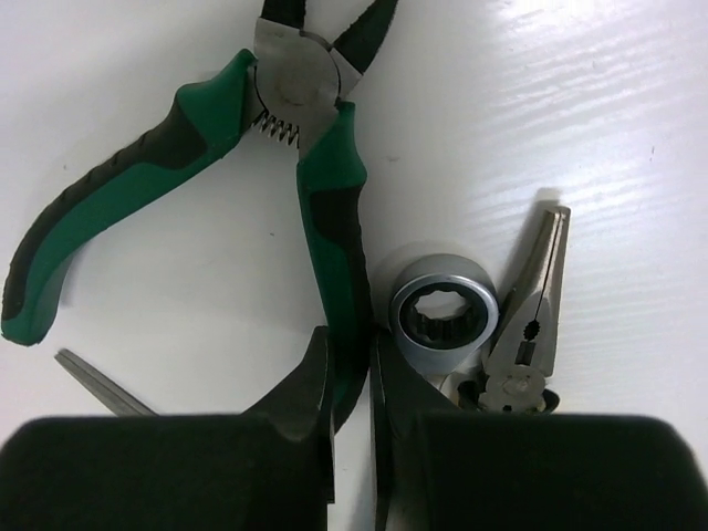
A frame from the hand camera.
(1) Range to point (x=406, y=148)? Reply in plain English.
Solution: The distance from the camera to point (x=406, y=148) is 11.0 cm.
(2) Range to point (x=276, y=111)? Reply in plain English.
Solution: The distance from the camera to point (x=276, y=111) is 9.4 cm.
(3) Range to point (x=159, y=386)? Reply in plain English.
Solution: The distance from the camera to point (x=159, y=386) is 17.9 cm.
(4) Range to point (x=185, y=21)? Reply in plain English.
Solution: The distance from the camera to point (x=185, y=21) is 9.9 cm.
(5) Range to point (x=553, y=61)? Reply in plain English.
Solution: The distance from the camera to point (x=553, y=61) is 9.5 cm.
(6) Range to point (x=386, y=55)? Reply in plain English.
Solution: The distance from the camera to point (x=386, y=55) is 9.8 cm.
